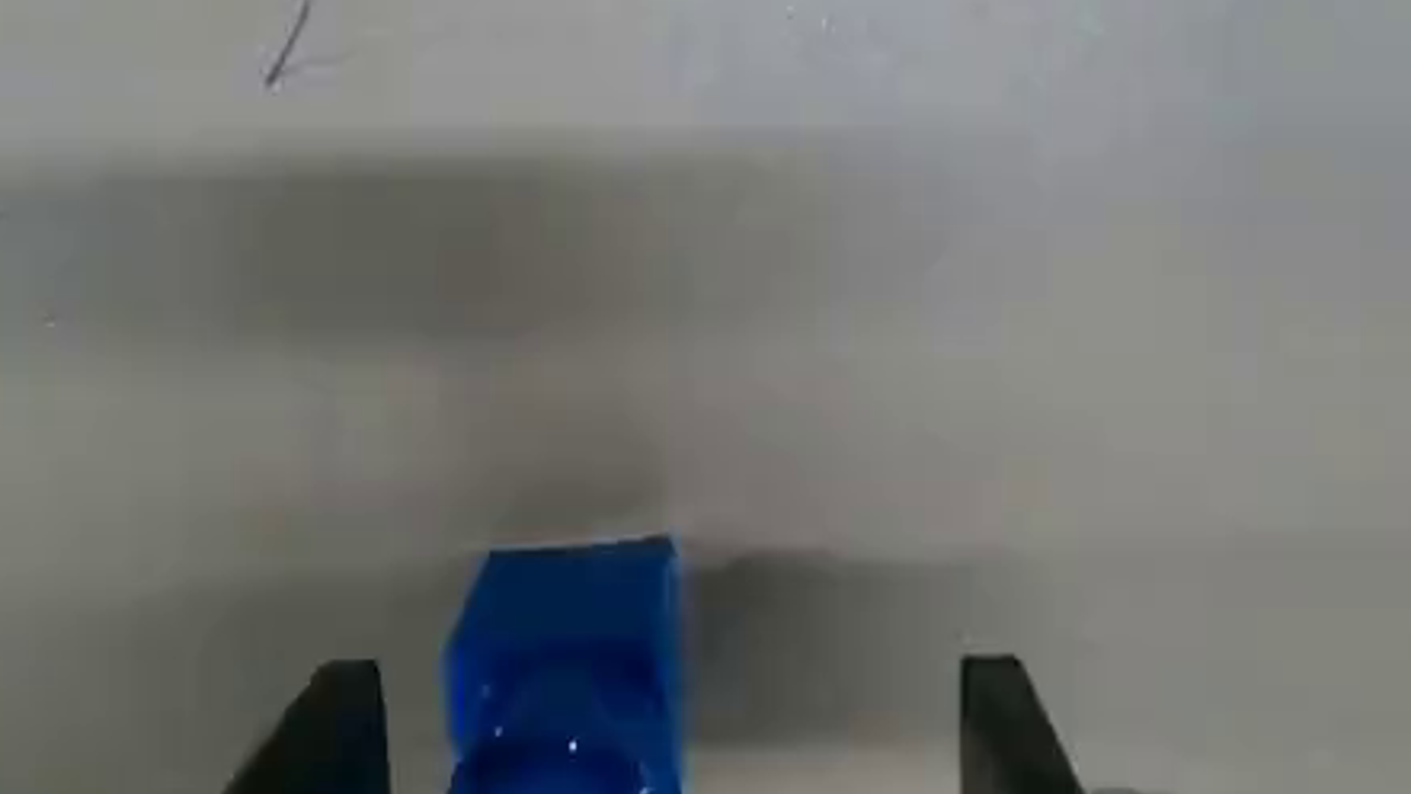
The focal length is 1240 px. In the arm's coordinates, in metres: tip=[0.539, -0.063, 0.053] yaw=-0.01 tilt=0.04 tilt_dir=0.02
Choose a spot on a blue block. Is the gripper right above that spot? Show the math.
Blue block: pixel (561, 715)
Going straight down, the gripper lands at: (684, 633)
Error right in the image ~ -0.014 m
Error up in the image ~ 0.000 m
Image right, in the arm's axes = (cos(yaw), sin(yaw)) = (cos(-0.01), sin(-0.01)) = (1.000, -0.010)
Image up, in the arm's axes = (-sin(yaw), cos(yaw)) = (0.010, 1.000)
Move = error right * image right + error up * image up = -0.014 * (1.000, -0.010) + 0.000 * (0.010, 1.000) = (-0.014, 0.000) m
Target = tip + move = (0.539, -0.063) + (-0.014, 0.000) = (0.525, -0.063) m
Length of the move = sqrt((-0.014)**2 + 0.000**2) = 0.014 m
Lined up (within 0.02 m)? 0.014 < 0.02, so yes
